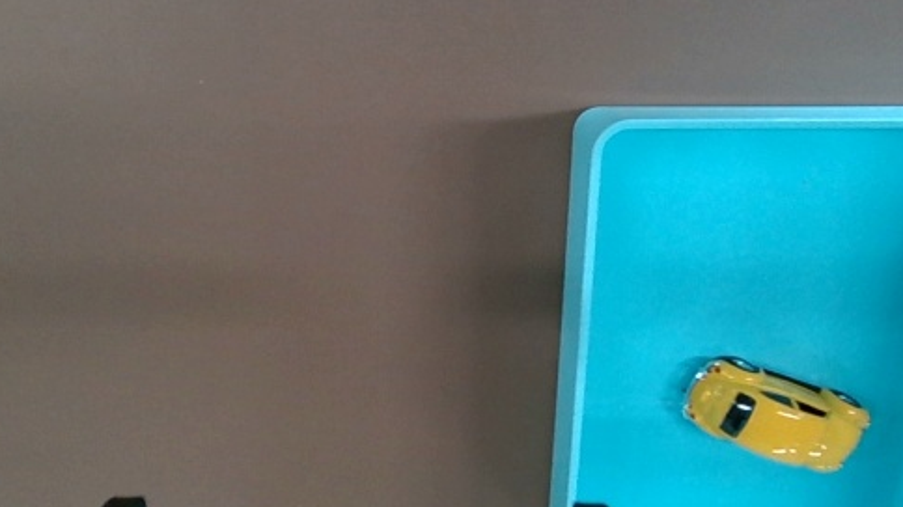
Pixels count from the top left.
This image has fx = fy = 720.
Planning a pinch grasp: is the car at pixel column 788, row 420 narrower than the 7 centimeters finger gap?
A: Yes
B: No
A
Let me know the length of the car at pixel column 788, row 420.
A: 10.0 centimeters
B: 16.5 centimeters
A
